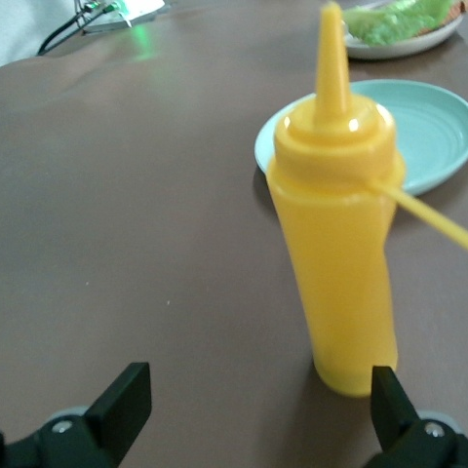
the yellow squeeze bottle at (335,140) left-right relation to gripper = right
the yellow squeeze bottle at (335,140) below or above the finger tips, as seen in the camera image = above
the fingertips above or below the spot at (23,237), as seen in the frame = below
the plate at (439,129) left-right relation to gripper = right
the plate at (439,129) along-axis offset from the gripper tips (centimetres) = 19.7
